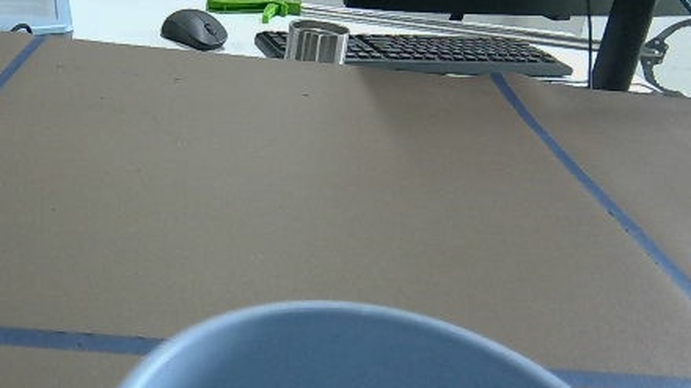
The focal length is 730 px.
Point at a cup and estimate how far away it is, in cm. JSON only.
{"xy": [313, 41], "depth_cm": 66.2}
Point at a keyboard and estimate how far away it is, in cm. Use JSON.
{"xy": [438, 54], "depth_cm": 103.0}
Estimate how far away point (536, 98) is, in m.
0.618
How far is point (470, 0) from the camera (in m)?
0.729
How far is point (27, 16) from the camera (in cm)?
95.1
